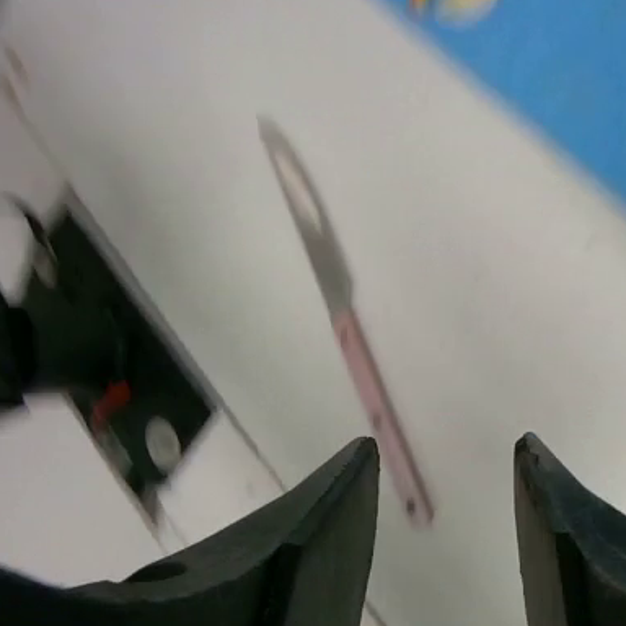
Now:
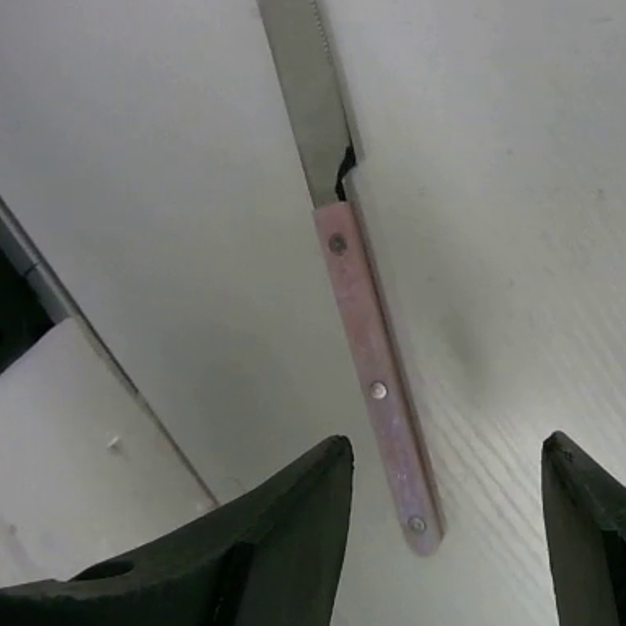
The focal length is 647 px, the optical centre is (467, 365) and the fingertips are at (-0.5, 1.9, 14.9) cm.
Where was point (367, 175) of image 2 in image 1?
[358, 294]
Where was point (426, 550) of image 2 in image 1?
[420, 523]
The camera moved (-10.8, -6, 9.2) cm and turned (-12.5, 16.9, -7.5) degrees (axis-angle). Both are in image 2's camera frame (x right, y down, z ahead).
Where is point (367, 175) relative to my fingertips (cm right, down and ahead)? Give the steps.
In image 1: (358, 294)
Lens distortion: small
With the camera's turn undone = (358, 294) rotated by (12.5, -16.9, 7.5) degrees = (155, 99)
Shift in x = 155 - 367 = -212 px
Pixels from centre = 155 - 467 = -312 px
Depth = (focal length * move right - pixels from centre * move ahead) / shift = (647 * (-10.8) - (-312) * 9.2) / (-212) = (-6987.6 - (-2870.4)) / (-212) = -4117.2 / (-212) = 19.4 cm
Right of the camera = (x - centre x) * depth / focal length = (367 - 467) * 19.4 / 647 = -3.0 cm
Down from the camera = (y - centre y) * depth / focal length = (175 - 365) * 19.4 / 647 = -5.7 cm
Offset = (right, down, depth) - fingertips = (-3.0, -5.7, 19.4) - (-0.5, 1.9, 14.9) = (-2.5, -7.6, 4.5) cm
Would the fingertips close on that exact spot? no
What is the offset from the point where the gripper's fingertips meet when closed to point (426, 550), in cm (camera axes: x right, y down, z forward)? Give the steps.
In image 1: (420, 523)
Lens distortion: small
With the camera's turn undone = (420, 523) rotated by (12.5, -16.9, 7.5) degrees = (210, 363)
Shift in x = 210 - 426 = -216 px
Pixels from centre = 210 - 467 = -257 px
Depth = (focal length * move right - pixels from centre * move ahead) / shift = (647 * (-10.8) - (-257) * 9.2) / (-216) = (-6987.6 - (-2364.4)) / (-216) = -4623.2 / (-216) = 21.4 cm
Right of the camera = (x - centre x) * depth / focal length = (426 - 467) * 21.4 / 647 = -1.4 cm
Down from the camera = (y - centre y) * depth / focal length = (550 - 365) * 21.4 / 647 = 6.1 cm
Offset = (right, down, depth) - fingertips = (-1.4, 6.1, 21.4) - (-0.5, 1.9, 14.9) = (-0.9, 4.2, 6.5) cm
Would the fingertips close on that exact spot? no
